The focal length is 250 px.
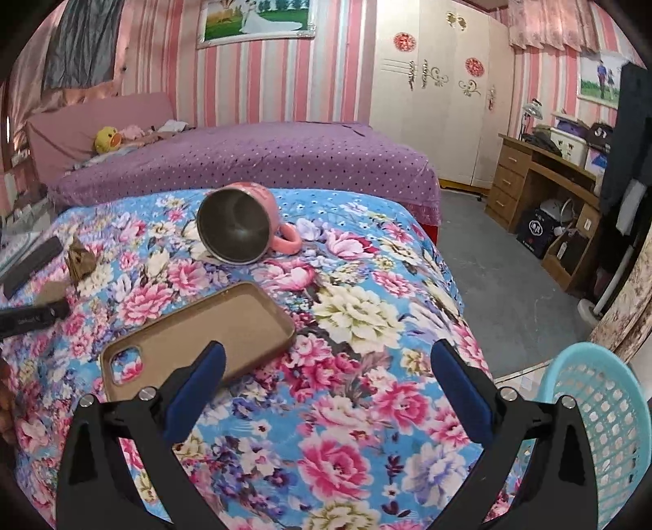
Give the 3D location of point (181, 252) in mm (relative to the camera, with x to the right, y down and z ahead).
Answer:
(-159, -17, 242)

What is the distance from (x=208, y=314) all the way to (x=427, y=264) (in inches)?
8.87

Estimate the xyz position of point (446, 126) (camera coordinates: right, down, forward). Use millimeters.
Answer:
(1144, -1356, 1930)

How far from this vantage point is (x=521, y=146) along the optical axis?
131.1 cm

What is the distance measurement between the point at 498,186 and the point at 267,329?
2244 mm

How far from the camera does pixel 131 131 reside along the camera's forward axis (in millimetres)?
1422

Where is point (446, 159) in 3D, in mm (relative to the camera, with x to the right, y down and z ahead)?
(1190, -1077, 2135)

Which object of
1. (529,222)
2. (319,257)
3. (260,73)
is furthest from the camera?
(260,73)

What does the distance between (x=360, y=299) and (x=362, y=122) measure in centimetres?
253.5

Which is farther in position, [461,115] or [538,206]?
[461,115]

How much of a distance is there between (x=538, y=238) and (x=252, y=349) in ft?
6.452

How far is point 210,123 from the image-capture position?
2327 millimetres

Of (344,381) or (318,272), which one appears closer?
(344,381)

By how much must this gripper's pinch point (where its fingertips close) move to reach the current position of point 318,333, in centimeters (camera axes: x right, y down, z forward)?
(-0.7, 1.0, 4.5)

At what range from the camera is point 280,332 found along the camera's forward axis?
0.568 feet

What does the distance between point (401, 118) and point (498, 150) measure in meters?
1.187

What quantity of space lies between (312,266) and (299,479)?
0.178 m

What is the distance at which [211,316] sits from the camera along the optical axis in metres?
0.178

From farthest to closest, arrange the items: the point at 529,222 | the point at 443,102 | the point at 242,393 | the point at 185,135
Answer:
the point at 443,102
the point at 185,135
the point at 529,222
the point at 242,393

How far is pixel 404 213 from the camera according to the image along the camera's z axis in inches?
14.30

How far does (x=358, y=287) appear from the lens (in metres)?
0.208

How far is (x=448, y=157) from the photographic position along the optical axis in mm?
2121

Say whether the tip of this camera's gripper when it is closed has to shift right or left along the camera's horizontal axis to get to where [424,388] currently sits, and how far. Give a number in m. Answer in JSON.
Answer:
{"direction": "right", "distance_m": 0.062}

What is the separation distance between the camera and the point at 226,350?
156 millimetres

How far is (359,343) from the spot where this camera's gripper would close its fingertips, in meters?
0.047

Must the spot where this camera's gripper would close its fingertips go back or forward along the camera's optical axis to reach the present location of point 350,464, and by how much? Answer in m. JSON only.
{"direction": "back", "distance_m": 0.028}

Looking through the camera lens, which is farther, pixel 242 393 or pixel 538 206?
pixel 538 206
